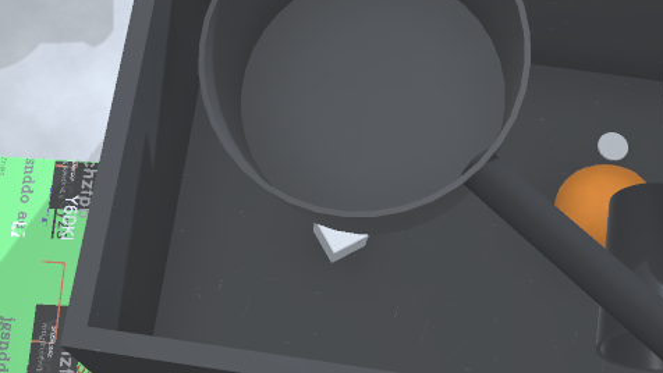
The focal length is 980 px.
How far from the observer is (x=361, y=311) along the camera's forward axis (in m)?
0.68

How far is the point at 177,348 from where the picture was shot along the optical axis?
44.3 cm

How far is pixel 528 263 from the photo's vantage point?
2.277 ft

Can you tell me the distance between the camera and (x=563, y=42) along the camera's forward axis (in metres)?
0.71

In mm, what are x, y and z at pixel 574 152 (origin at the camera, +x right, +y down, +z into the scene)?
(175, -24, 724)

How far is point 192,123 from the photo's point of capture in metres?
0.71

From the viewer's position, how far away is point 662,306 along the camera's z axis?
45.5 cm

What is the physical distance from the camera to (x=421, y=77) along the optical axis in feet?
1.95

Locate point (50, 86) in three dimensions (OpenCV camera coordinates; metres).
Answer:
(-0.208, -0.074, 0.718)

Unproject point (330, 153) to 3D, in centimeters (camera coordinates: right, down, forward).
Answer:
(-0.1, -2.0, 59.2)

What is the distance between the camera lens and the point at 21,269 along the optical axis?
0.66 meters

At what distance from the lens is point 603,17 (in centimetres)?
67.2
